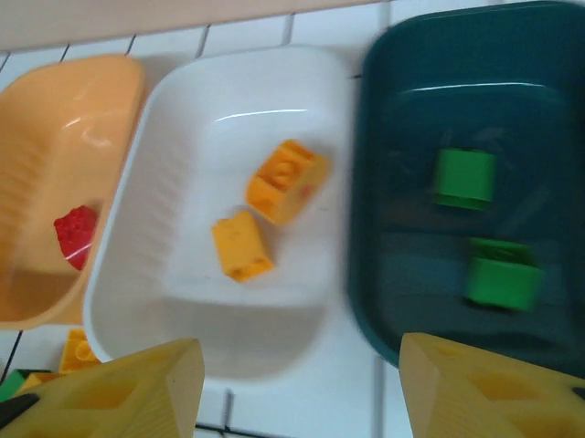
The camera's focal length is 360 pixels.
Q: Suppose the picture is spun 180°: on which side of the yellow-orange lego brick at x=283, y=186 does the green brick at x=463, y=175 land, left or right?
A: left
Q: If a wiper moved leftward across the whole photo, which would it pass later, the yellow-orange lego brick at x=283, y=186 or the green brick at x=463, y=175?
A: the yellow-orange lego brick
